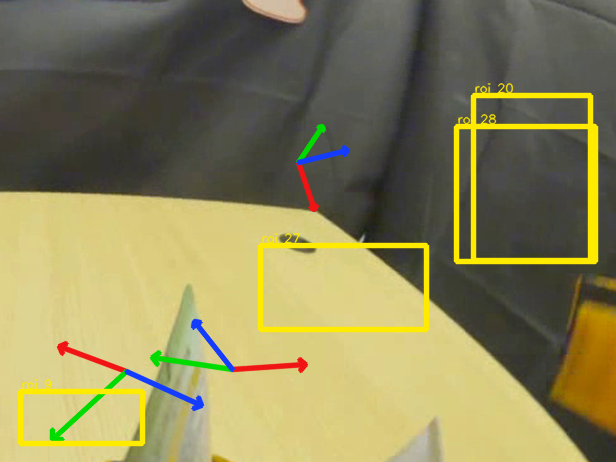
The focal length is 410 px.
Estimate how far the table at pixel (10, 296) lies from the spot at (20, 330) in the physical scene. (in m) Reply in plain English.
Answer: Roughly 0.052 meters in a straight line.
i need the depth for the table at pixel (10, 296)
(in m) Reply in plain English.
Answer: Approximately 0.269 meters.
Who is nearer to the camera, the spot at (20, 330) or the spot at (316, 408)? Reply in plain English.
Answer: The spot at (20, 330) is nearer the lens.
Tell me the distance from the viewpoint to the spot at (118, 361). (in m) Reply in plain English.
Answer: Roughly 0.257 meters.
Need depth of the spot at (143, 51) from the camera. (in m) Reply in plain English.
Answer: 0.689 meters or so.
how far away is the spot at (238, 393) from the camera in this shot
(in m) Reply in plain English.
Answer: 0.282 meters.
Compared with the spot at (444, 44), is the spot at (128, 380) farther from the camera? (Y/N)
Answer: N.
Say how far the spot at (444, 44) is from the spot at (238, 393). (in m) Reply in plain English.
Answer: 1.003 meters
